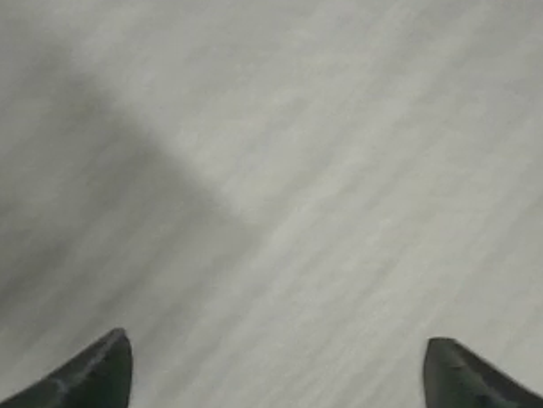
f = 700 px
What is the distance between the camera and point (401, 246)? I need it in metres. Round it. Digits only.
0.23
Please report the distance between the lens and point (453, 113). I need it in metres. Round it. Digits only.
0.23
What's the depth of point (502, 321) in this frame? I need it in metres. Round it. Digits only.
0.26
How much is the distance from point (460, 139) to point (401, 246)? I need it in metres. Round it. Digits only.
0.04
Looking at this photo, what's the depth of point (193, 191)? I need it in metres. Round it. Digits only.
0.20
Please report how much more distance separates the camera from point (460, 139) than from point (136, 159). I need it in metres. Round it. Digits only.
0.04
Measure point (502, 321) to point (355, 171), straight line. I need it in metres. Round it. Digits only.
0.09
